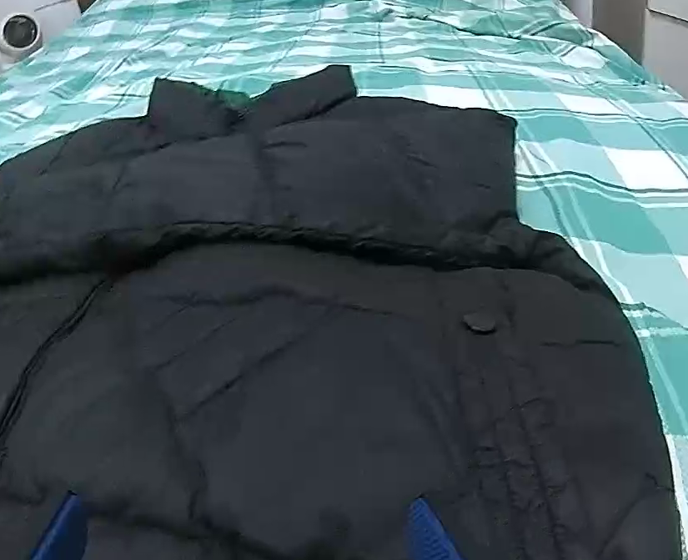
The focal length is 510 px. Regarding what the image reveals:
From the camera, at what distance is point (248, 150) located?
35.2 centimetres

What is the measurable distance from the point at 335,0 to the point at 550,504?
1.421 meters

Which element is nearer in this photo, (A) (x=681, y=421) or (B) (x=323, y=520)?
(B) (x=323, y=520)

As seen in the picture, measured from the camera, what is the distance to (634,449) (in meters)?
0.158

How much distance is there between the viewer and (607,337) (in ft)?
0.689

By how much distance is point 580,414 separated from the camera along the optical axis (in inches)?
6.85

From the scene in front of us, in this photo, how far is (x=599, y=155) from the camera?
0.456 metres

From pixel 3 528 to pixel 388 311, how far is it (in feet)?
0.581

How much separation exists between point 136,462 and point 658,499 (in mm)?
183

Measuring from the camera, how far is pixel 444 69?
0.705 m

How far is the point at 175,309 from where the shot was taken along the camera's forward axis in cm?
22.7

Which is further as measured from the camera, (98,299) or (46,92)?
(46,92)

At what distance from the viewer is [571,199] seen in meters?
0.386

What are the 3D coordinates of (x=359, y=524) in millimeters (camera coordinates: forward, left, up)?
(146, -7, -74)

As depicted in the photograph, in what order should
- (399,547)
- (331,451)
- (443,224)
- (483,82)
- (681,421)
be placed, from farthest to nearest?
(483,82) → (443,224) → (681,421) → (331,451) → (399,547)

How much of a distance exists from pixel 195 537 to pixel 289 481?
0.035 m

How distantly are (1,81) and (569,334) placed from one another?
145.9cm

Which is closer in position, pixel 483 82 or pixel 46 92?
pixel 483 82

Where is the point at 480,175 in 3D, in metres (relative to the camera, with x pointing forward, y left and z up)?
(0.343, -0.095, 0.073)

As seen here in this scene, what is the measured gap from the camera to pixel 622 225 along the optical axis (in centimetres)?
35.9

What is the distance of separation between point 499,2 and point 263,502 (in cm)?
148.8

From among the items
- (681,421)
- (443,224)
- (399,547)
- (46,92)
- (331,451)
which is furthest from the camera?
(46,92)

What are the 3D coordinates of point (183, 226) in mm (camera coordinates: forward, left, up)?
(268, 85, 30)
